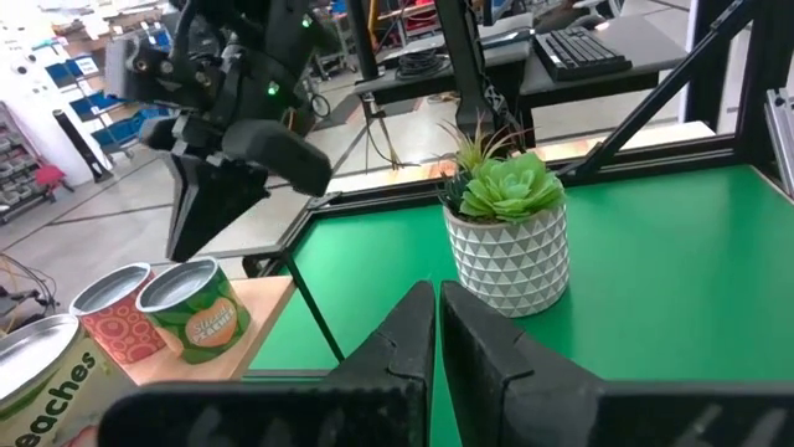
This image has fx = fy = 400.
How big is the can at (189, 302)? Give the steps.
Real span: about 7.9 cm
Endpoints: (167, 269), (222, 352)
Apparent span = sqrt((222 - 167)^2 + (352 - 269)^2) = 100 px
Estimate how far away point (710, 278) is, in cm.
43.2
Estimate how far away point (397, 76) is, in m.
1.073
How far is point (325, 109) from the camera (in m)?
4.994
